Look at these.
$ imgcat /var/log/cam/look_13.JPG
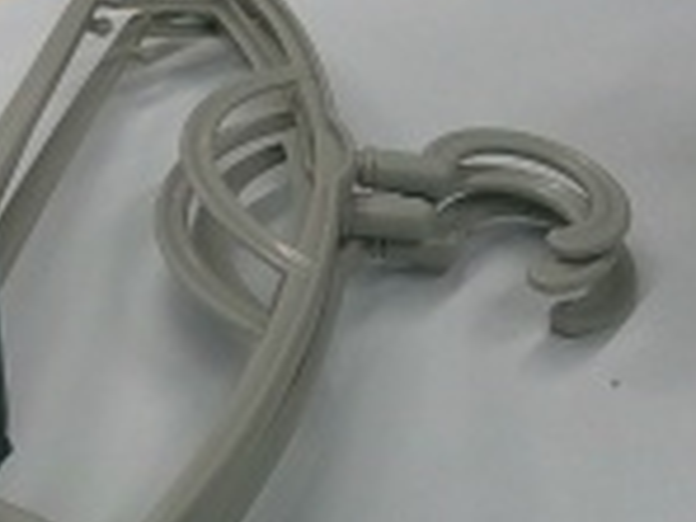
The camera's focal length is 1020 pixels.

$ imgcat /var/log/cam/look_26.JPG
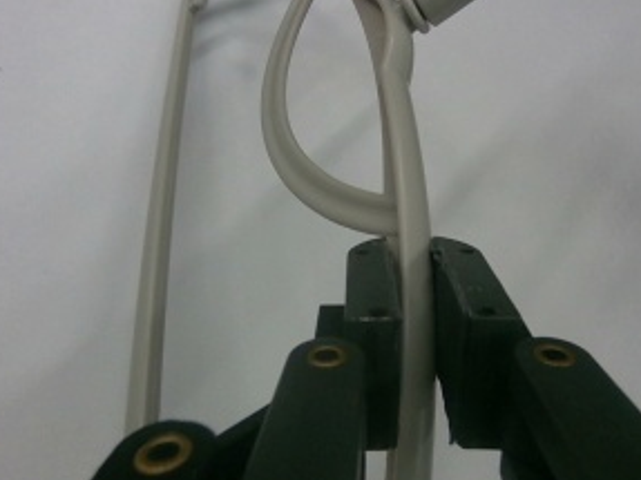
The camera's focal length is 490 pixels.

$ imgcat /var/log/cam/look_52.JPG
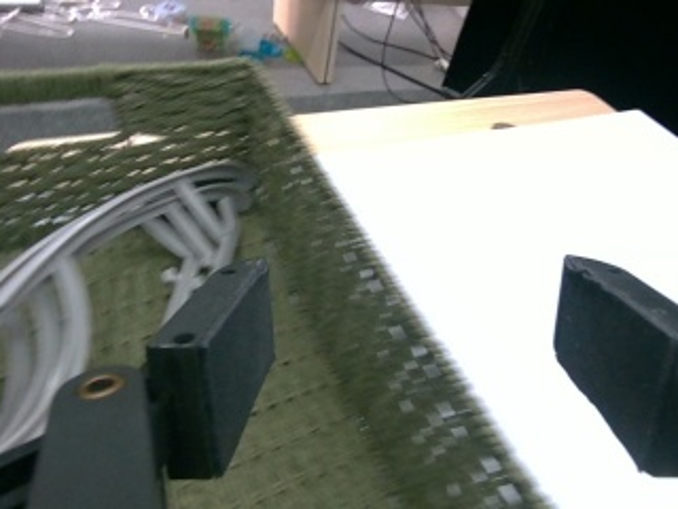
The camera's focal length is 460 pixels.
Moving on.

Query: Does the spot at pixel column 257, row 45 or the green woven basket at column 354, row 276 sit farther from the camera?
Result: The spot at pixel column 257, row 45, it's more distant.
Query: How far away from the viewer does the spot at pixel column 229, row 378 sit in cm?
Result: About 7.9 centimeters.
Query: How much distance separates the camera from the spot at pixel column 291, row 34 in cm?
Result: The camera is 199.4 centimeters from the spot at pixel column 291, row 34.
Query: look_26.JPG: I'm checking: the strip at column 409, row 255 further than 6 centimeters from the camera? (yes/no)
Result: yes
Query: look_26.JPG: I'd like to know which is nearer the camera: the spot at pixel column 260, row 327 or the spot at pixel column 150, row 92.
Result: The spot at pixel column 260, row 327, by the look of it.
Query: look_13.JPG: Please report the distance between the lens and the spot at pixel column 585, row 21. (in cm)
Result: About 49.4 centimeters.
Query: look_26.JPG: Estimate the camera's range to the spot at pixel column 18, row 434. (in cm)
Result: Estimated at 16.1 centimeters.
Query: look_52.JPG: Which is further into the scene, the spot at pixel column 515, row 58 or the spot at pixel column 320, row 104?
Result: The spot at pixel column 320, row 104 is farther.
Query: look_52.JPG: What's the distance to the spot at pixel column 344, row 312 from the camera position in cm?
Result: It's about 25.8 centimeters away.
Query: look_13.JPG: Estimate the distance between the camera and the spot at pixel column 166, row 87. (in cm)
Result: Somewhere near 42.5 centimeters.
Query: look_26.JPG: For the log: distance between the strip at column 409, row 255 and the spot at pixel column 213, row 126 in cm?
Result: 16.9 centimeters
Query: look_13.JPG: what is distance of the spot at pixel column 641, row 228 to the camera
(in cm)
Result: Approximately 35.0 centimeters.
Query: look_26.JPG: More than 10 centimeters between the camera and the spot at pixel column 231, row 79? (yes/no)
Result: yes
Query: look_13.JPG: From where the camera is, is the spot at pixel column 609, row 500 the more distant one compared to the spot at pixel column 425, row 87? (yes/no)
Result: no
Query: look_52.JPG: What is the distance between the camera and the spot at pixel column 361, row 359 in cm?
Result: Close to 25.3 centimeters.
